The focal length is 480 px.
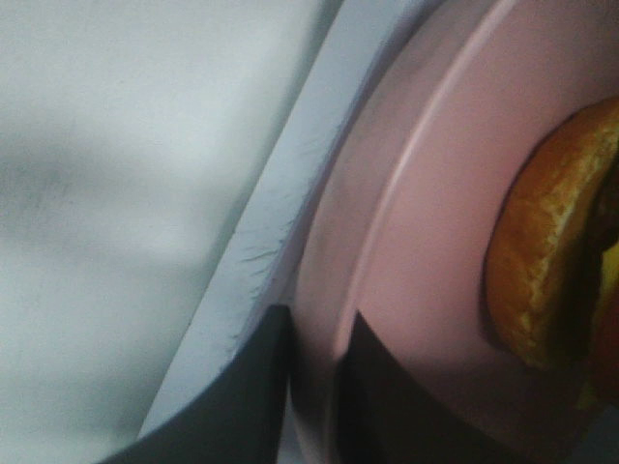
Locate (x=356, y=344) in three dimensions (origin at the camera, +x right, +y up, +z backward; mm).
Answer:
(9, -26, -95)

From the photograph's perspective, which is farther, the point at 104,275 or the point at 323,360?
the point at 104,275

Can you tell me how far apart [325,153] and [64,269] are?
9.4 cm

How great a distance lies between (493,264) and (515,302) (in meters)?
0.014

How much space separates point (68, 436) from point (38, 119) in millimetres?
111

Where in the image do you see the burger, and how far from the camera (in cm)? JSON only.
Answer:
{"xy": [542, 251], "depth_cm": 15.2}

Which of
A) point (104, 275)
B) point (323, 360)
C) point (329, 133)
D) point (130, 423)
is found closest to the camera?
point (323, 360)

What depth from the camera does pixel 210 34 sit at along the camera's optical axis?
15.4 cm

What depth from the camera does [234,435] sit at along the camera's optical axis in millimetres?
65

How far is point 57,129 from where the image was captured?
140 mm

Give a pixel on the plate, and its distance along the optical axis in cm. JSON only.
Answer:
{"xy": [425, 251], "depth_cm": 14.8}

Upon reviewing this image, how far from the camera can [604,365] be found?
137mm

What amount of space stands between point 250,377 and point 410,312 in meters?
0.079

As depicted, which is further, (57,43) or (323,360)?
(57,43)

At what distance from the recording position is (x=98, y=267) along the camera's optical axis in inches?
6.26

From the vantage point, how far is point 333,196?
105 mm

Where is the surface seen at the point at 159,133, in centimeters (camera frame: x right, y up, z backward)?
(-4.8, 2.6, -15.6)

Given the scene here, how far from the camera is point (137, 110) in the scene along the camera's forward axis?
5.92 inches

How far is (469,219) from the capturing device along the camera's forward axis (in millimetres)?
159
